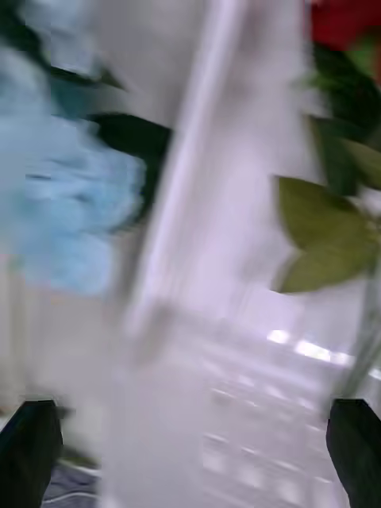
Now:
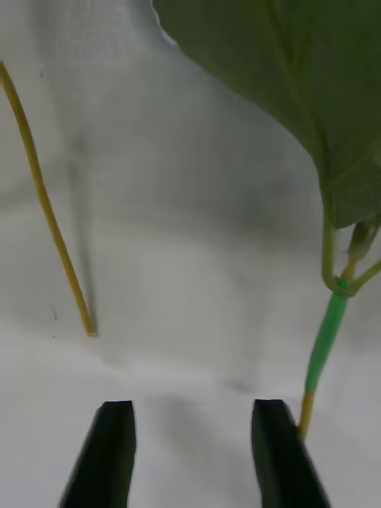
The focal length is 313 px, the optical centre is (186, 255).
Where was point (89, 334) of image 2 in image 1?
out of view
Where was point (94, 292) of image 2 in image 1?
out of view
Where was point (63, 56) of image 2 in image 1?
out of view
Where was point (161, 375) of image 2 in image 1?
out of view
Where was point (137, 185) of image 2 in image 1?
out of view
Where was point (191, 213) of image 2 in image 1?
out of view
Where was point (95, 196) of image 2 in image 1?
out of view
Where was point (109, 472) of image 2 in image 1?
on the gripper
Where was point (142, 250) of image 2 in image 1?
out of view
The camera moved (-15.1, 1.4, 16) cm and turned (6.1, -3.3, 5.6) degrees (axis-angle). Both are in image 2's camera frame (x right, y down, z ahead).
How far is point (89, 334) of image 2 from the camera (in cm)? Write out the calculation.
Match in image 1: out of view, so can't triangulate
Estimated depth ≈ 12.2 cm
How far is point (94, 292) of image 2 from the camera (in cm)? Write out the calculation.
Match in image 1: out of view, so can't triangulate
Estimated depth ≈ 11.7 cm
